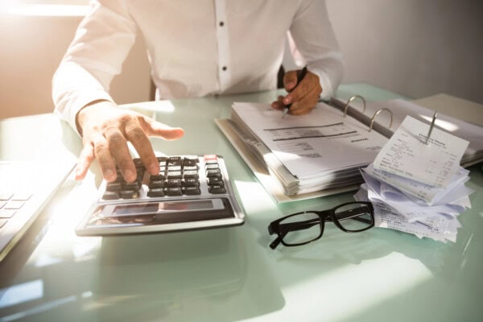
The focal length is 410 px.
What's nearer the camera in this picture, the black pen or the eyeglasses?
a) the eyeglasses b) the black pen
a
depth from camera for the point at column 126, row 123
a) 56.9 centimeters b) 26.9 centimeters c) 255.0 centimeters d) 120.4 centimeters
a
Could you tell me how far apart the point at column 162, row 253 and the eyeglasses at column 316, row 221 really are?
a) 37.6 centimeters b) 17.6 centimeters c) 80.2 centimeters d) 171.3 centimeters
b
is the printed document at column 312, row 138 further away than 30 centimeters from cam
a) Yes b) No
a
What's the camera depth reading for the eyeglass lens at column 300, row 228?
a) 46.0 centimeters b) 69.1 centimeters
a
